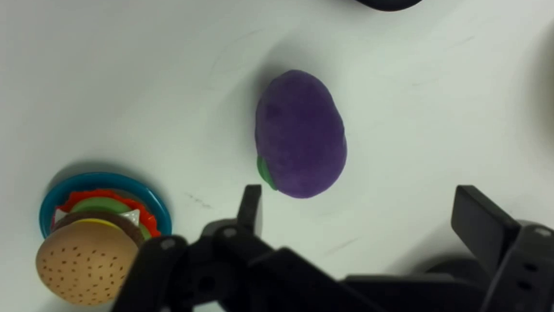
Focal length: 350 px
In camera coordinates, pixel (34,66) has a depth of 25.2 centimeters.
Pixel (400,81) sits 27.5 centimeters from the camera.
Of pixel (52,151) and pixel (158,257), the more distant from the viewpoint is pixel (52,151).
From the camera's viewpoint, the closer of pixel (119,274) and pixel (179,226) is pixel (119,274).
The range from the camera to pixel (245,109) is 27.4 centimeters.
